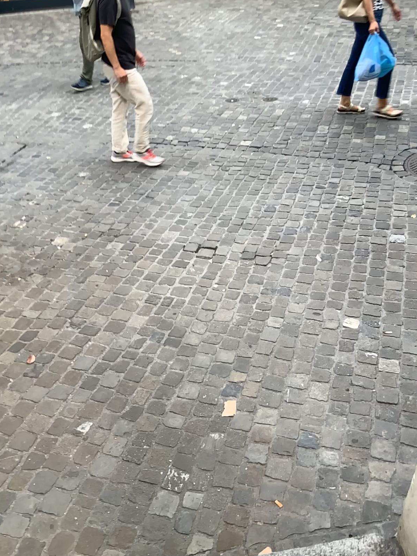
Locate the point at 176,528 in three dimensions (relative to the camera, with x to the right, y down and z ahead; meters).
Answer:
(-0.12, 0.92, 2.03)

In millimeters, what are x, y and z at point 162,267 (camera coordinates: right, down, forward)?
(-291, -70, 3555)

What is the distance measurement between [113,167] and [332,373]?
3.07 m

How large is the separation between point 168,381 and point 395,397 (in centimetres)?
106

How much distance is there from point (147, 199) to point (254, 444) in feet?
8.37

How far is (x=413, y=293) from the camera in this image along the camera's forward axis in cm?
316

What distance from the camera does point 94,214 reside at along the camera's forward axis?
13.8 ft

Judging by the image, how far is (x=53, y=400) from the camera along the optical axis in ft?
8.53

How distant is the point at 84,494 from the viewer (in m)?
2.17

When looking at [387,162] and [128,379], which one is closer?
[128,379]

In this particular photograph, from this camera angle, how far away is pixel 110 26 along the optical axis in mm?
4348

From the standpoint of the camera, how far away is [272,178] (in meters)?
4.64

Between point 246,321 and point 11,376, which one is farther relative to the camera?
point 246,321

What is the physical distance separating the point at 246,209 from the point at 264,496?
247 cm

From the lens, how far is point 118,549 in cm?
197

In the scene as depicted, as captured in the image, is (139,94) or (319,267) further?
(139,94)

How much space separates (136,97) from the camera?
470 cm

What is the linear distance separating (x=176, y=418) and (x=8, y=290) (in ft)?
5.01

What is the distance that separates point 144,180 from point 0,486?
3.01 metres

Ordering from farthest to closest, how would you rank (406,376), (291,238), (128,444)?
(291,238) > (406,376) > (128,444)

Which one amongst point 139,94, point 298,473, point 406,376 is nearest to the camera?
point 298,473

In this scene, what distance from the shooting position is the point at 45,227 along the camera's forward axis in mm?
4080

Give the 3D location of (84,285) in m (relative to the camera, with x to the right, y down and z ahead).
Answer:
(-0.76, 0.05, 3.42)
